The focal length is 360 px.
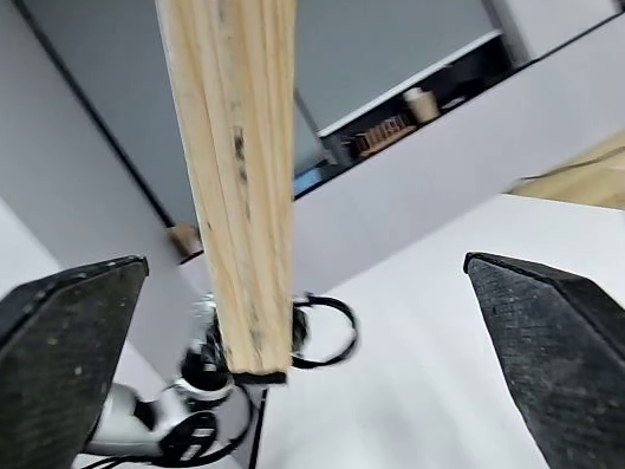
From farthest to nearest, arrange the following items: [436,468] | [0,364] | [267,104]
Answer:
[436,468]
[267,104]
[0,364]

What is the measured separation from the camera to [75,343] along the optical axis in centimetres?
6.5

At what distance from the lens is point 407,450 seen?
399 millimetres

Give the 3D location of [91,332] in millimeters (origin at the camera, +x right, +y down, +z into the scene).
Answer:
(-44, 19, 69)

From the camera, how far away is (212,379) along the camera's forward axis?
397 millimetres

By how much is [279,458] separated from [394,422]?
17.7 cm

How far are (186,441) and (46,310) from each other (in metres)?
0.41

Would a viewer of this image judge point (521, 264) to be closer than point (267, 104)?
Yes

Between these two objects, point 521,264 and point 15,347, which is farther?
point 521,264

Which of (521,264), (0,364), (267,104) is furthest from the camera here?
(267,104)

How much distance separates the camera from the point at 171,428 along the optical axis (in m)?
0.39

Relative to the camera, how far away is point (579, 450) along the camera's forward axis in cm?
6.0

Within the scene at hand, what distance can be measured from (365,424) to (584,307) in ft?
1.56

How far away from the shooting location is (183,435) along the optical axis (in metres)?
0.39

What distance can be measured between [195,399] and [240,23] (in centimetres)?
40.2

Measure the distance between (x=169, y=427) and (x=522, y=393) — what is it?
16.29 inches

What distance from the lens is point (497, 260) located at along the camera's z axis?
8.7cm

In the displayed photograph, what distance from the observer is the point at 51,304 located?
0.203 feet

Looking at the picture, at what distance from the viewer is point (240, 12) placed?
0.10 m

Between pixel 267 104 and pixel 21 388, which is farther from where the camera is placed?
pixel 267 104

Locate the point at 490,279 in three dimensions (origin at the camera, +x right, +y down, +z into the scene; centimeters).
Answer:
(4.3, 1.1, 8.7)

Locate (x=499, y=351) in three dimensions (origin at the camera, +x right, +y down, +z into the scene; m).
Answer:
(0.045, 0.028, 0.087)
